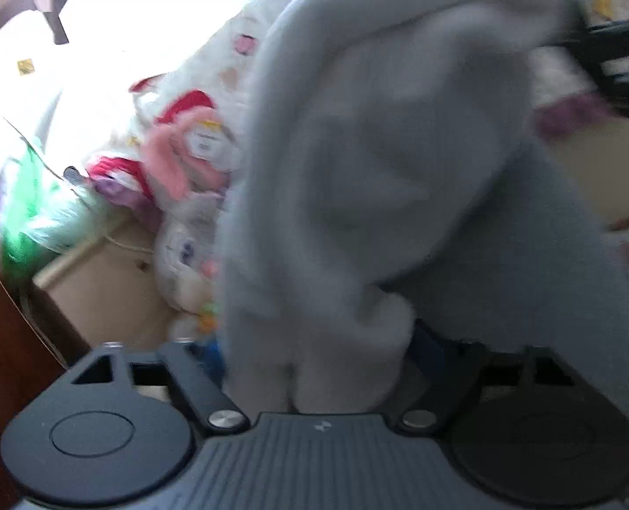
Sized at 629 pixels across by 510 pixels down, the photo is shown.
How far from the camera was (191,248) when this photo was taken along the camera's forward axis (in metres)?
0.455

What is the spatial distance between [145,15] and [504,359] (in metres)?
1.392

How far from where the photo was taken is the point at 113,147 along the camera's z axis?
571mm

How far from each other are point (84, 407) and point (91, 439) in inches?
0.43

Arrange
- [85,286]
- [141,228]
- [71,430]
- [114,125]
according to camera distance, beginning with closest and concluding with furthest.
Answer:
[71,430] → [85,286] → [141,228] → [114,125]

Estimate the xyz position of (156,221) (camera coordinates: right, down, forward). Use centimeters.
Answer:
(-27.1, -5.8, 52.2)

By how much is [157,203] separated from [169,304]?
17.3 centimetres

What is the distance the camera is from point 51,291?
0.378 meters

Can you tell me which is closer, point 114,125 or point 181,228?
point 181,228

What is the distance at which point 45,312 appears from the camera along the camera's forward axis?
36.9 cm

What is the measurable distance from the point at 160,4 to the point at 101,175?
1.013 metres

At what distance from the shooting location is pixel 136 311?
1.604ft

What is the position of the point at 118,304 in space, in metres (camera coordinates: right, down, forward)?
(-0.318, 0.079, 0.467)

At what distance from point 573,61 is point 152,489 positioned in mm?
497

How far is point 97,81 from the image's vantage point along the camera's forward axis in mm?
706

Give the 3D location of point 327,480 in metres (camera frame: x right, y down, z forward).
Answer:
(0.002, 0.038, 0.047)

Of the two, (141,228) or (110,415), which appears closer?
(110,415)

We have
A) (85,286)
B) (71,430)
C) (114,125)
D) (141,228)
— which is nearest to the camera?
(71,430)

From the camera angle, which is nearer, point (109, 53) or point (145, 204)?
point (145, 204)

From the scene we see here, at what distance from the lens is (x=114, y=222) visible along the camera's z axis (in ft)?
1.582

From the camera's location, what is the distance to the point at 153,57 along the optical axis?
2.747ft

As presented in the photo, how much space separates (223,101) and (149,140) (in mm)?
147

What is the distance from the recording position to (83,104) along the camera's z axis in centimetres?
66.5
